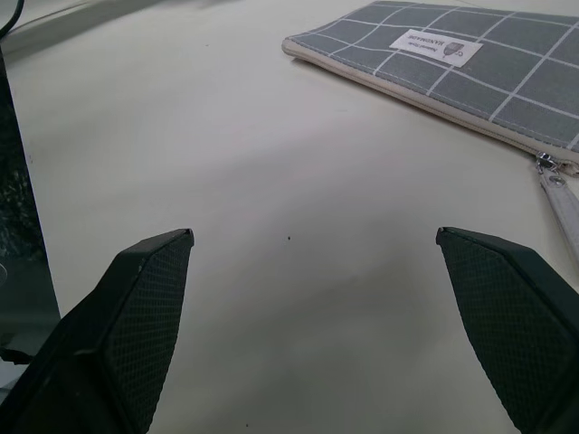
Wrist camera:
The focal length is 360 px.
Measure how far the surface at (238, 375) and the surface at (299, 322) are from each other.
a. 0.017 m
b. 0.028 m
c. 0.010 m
b.
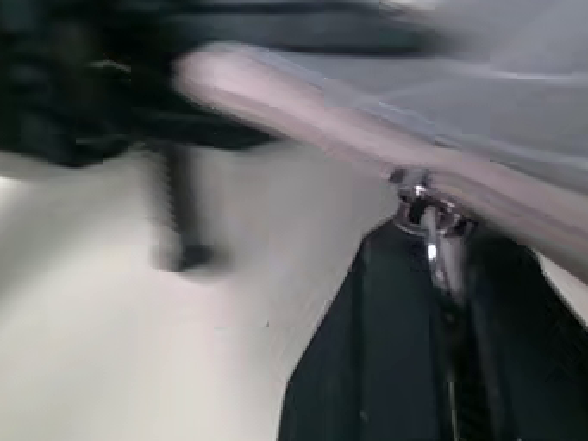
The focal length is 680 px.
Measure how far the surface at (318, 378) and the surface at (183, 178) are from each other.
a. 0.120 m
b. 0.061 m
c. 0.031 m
a.
